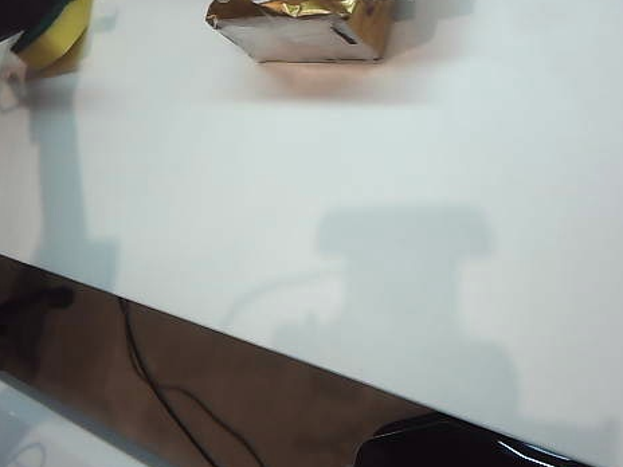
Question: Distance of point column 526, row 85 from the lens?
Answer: ~30.1 centimetres

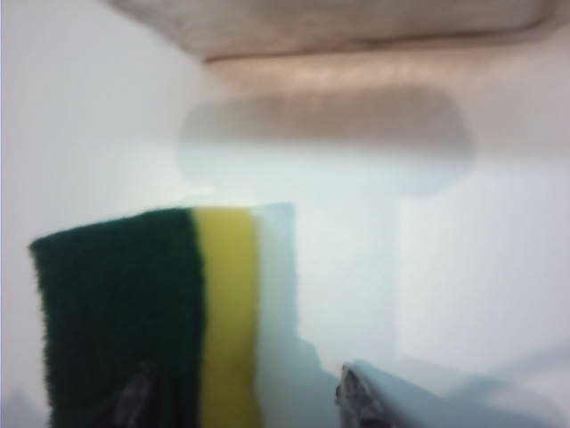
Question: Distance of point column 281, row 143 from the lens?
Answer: ~12.0 centimetres

